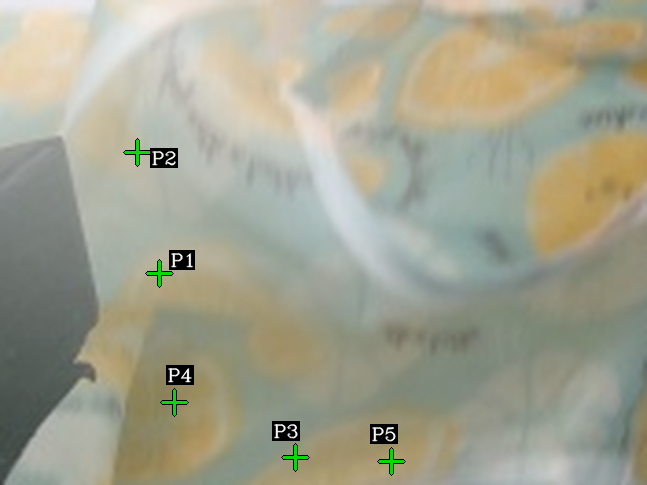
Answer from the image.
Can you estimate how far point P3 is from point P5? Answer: 2.6 centimeters
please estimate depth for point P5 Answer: 21.9 centimeters
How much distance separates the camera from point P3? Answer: 22.0 centimeters
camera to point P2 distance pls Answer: 19.6 centimeters
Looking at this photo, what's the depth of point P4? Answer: 22.2 centimeters
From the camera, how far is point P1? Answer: 20.8 centimeters
